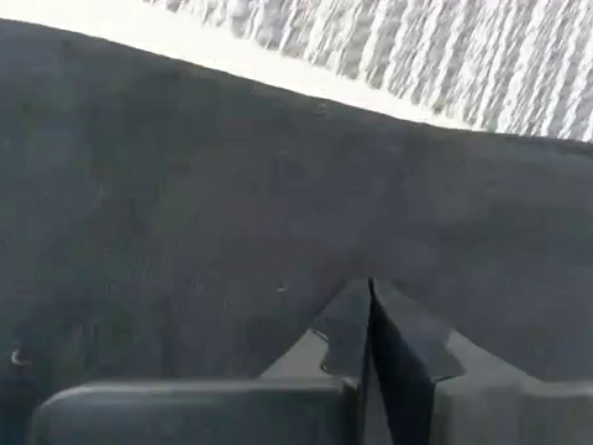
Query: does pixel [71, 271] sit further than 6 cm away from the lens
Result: yes
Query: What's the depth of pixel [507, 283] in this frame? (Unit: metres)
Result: ~0.116 m
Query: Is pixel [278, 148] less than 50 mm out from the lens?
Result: no
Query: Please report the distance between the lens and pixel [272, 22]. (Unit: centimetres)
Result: ~10.2 cm
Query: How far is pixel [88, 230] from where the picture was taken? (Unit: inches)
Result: ~4.2 in
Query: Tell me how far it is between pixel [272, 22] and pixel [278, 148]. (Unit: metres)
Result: ~0.032 m
